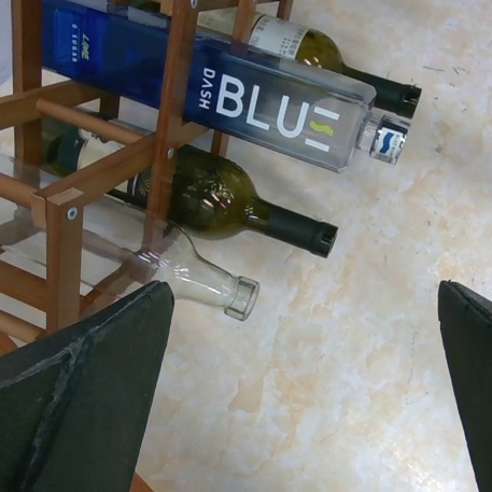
To keep the part of the wine rack at x=64, y=244 in the shot while discarding one half, right or left, which half goes?

Right.

To slide the wine rack at x=64, y=244 toward the centre of the photo, which side of it should you push on, left or right?

Left.

